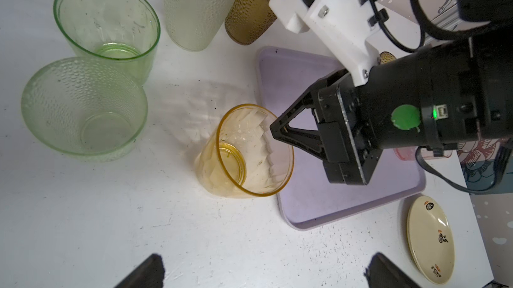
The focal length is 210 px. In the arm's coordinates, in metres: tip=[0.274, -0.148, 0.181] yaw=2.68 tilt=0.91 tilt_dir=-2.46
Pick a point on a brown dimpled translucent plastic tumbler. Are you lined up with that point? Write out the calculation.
Brown dimpled translucent plastic tumbler: pixel (250, 17)
Spot straight below the gripper: (189, 238)
Offset right in the picture ~ 0.037 m
Offset up in the picture ~ 0.252 m
Picture right, in the arm's axes = (cos(yaw), sin(yaw)) = (cos(2.68), sin(2.68)) = (-0.895, 0.445)
Picture up, in the arm's axes = (-sin(yaw), cos(yaw)) = (-0.445, -0.895)
Move = offset right * picture right + offset up * picture up = 0.037 * (-0.895, 0.445) + 0.252 * (-0.445, -0.895) = (-0.145, -0.209) m
New position = tip + move = (0.274, -0.148) + (-0.145, -0.209) = (0.129, -0.357) m
Distance to move = sqrt((-0.145)**2 + (-0.209)**2) = 0.254 m
Lined up (within 0.02 m)? 0.254 >= 0.02, so no
